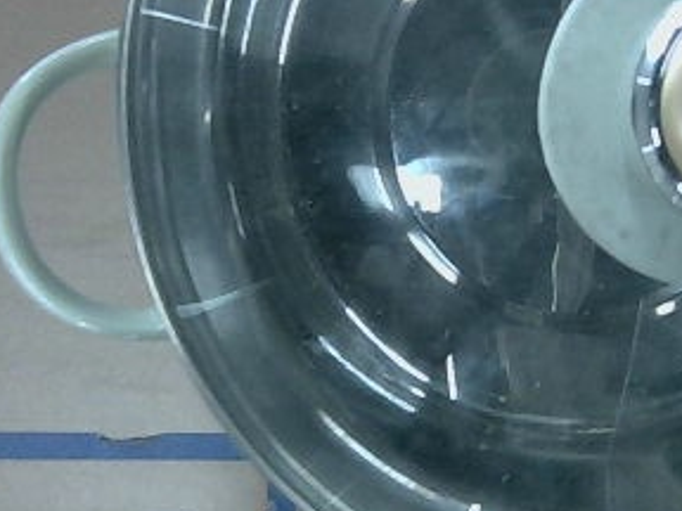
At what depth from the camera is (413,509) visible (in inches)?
9.95

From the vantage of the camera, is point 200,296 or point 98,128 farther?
point 98,128

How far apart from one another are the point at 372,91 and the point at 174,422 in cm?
13.9

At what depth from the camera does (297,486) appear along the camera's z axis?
0.809 ft

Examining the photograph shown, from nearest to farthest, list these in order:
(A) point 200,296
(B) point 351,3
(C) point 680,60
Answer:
(C) point 680,60 → (A) point 200,296 → (B) point 351,3

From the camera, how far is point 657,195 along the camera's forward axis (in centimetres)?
19.6

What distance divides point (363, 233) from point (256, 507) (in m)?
0.117

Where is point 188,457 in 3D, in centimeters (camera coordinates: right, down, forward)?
(-5.3, 7.1, 39.3)

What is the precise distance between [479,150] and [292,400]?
0.124 meters

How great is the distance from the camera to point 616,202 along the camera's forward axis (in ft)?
0.667

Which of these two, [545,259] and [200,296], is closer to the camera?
[200,296]

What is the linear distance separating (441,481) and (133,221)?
0.093m

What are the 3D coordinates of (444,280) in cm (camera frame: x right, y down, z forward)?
(3.2, 0.8, 34.3)

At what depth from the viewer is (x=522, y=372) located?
1.104 ft

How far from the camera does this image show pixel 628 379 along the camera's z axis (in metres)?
0.331

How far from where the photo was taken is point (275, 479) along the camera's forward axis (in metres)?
0.245

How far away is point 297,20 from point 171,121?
81 mm

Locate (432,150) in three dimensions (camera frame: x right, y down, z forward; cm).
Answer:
(2.8, -3.2, 34.2)

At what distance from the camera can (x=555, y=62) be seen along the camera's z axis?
21.1 cm

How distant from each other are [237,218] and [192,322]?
2.6cm

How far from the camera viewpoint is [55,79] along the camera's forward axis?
25.7cm

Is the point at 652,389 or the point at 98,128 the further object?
the point at 98,128

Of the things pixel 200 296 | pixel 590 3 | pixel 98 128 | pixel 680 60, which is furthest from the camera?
pixel 98 128
